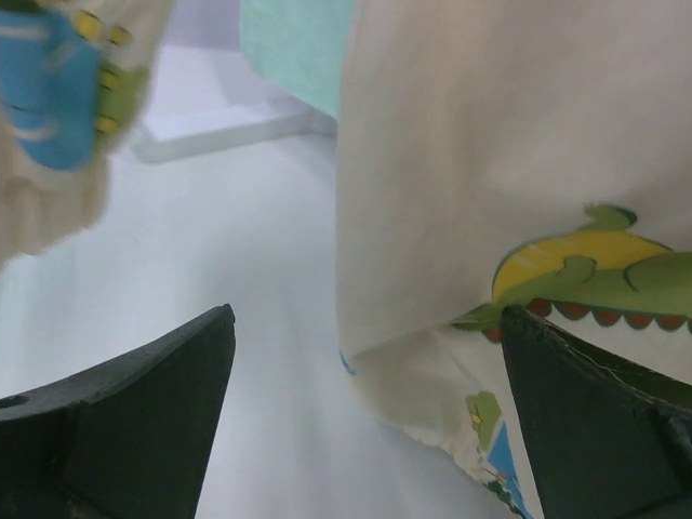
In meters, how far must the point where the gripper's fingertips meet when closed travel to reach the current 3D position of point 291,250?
0.189

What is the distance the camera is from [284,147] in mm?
414

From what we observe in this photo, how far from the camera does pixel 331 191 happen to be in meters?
0.384

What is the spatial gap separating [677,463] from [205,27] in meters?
0.563

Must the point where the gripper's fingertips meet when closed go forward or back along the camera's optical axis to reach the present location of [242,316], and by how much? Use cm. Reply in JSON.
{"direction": "forward", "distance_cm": 13.6}

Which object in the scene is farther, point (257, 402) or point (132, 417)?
point (257, 402)

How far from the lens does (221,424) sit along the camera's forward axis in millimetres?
238

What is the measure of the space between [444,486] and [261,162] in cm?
27.9

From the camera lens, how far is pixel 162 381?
0.327 feet

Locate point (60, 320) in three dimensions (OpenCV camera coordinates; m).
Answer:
(-0.155, 0.033, 0.261)

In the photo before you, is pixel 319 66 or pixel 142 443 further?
pixel 319 66

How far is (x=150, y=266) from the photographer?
298 mm

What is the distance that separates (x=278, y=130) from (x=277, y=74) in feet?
0.201

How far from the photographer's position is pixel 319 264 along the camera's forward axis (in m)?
0.328

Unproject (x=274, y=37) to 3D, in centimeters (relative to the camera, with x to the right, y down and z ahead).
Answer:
(-5.2, -16.1, 34.2)

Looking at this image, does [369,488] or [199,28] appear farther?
[199,28]

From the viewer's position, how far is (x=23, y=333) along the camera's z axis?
9.94 inches

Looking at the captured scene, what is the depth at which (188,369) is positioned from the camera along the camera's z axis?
0.113m

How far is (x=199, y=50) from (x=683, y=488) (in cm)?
56.8

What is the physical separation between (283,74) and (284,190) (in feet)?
0.286

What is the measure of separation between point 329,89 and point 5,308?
0.236 m

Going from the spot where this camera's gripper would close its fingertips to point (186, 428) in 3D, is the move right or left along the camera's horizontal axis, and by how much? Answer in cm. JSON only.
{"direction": "left", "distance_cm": 4.4}

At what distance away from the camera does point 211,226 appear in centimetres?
33.2

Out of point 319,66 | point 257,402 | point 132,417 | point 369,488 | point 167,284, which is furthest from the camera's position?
point 319,66

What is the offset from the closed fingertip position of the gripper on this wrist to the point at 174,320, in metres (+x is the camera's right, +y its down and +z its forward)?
(-0.105, 0.018, 0.125)

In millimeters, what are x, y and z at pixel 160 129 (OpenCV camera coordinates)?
(-142, -100, 366)

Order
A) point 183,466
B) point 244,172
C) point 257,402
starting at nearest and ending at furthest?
1. point 183,466
2. point 257,402
3. point 244,172
